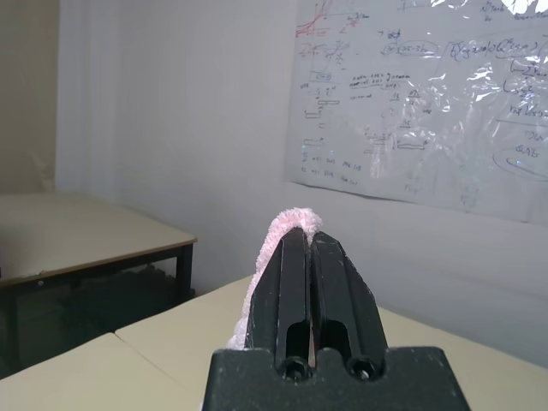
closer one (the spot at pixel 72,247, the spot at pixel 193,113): The spot at pixel 72,247.
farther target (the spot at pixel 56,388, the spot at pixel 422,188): The spot at pixel 422,188.
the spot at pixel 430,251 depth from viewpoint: 1188 millimeters.
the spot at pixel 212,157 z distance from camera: 1739 millimeters.
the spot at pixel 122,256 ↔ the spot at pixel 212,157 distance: 750 millimeters.
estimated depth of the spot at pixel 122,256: 1159 millimeters.
